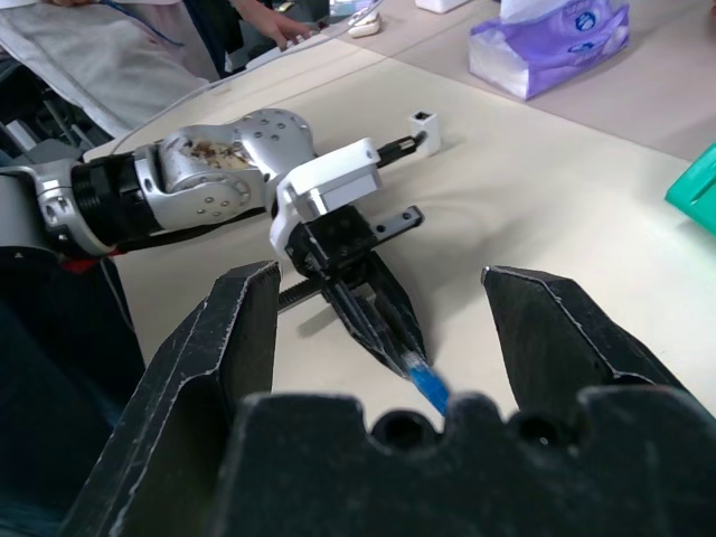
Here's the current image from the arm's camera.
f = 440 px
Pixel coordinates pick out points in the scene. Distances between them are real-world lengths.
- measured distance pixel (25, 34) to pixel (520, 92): 34.2 inches
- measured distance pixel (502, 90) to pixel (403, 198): 6.9 inches
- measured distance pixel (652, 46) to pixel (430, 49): 9.7 inches
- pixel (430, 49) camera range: 22.0 inches
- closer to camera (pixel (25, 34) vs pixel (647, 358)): pixel (647, 358)
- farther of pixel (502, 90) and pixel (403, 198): pixel (502, 90)
